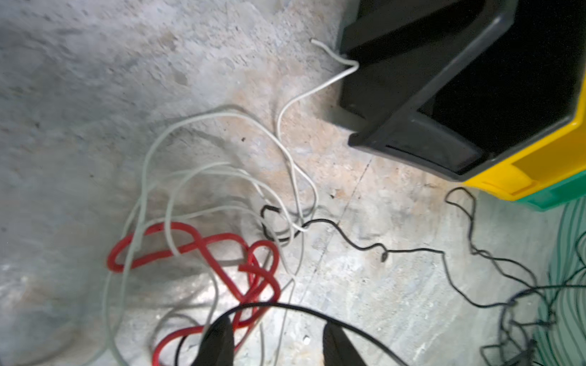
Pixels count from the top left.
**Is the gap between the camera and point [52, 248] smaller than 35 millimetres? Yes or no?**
No.

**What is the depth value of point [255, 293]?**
About 121 millimetres.

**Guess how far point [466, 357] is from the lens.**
About 338 millimetres.

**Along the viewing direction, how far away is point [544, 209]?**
About 318 millimetres.

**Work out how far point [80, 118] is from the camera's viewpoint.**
About 83 millimetres.

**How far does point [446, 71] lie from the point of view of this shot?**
About 95 millimetres.

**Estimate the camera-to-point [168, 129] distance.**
About 99 millimetres.

